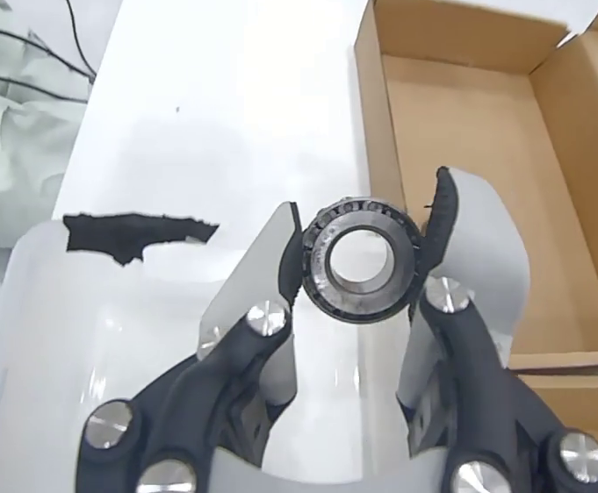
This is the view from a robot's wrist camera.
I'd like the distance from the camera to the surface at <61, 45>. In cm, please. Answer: 102.7 cm.
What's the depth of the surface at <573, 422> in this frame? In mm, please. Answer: 261 mm.
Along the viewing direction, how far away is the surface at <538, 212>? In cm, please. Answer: 35.0 cm.
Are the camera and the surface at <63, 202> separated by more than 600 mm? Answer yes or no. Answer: No.
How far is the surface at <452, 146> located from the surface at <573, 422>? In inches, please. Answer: 9.3 in.
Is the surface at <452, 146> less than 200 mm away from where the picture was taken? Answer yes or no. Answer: No.
